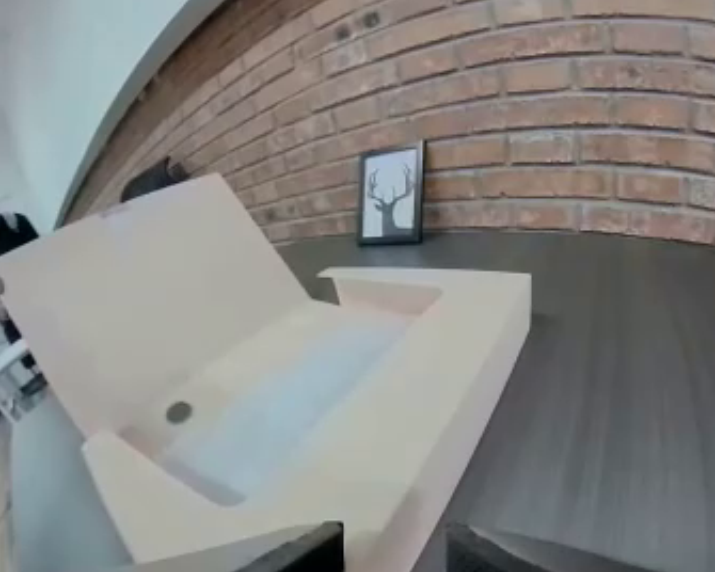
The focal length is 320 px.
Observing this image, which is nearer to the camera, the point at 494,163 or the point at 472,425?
the point at 472,425

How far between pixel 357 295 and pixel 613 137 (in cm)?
48.0

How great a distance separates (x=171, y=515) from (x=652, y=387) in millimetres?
313

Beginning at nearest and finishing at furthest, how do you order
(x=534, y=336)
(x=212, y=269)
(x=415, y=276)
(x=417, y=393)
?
(x=417, y=393), (x=534, y=336), (x=415, y=276), (x=212, y=269)

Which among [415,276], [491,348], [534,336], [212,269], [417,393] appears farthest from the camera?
[212,269]

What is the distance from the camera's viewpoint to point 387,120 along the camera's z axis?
0.658 m

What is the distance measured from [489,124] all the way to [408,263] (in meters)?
0.293

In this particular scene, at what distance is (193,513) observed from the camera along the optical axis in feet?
0.362

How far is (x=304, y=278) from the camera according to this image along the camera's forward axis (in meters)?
0.611

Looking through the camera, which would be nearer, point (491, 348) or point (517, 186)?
point (491, 348)

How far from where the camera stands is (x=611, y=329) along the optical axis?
0.816 feet

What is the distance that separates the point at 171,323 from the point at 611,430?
1.308 feet

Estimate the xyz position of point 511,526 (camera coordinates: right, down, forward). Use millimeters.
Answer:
(78, 118, 121)

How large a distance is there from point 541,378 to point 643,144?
1.540ft

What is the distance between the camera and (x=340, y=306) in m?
0.419

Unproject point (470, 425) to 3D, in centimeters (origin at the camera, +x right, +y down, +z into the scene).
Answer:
(6.5, 7.8, 16.3)

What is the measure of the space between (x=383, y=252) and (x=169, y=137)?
3.374 feet

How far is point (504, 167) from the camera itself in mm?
558

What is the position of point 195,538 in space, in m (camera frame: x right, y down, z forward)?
(-0.072, 0.101, 0.100)

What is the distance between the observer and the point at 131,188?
1160mm

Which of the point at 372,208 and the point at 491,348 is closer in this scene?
the point at 491,348

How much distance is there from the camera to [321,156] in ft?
2.591

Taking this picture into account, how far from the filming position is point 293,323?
1.301 feet
